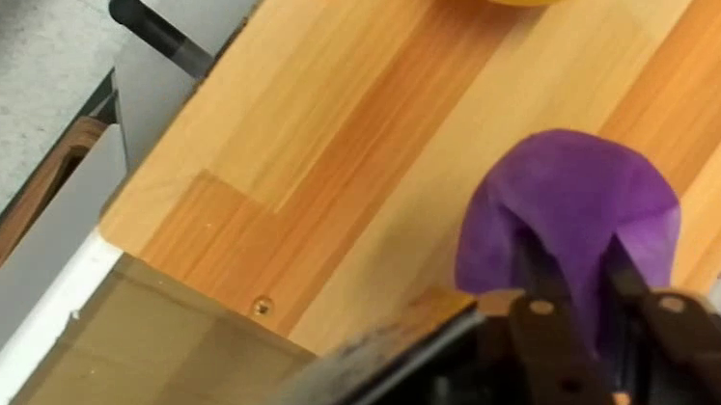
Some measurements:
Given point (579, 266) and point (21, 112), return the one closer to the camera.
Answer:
point (579, 266)
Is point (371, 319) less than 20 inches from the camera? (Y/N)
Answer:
Y.
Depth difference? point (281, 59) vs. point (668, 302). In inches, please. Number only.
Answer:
4.5
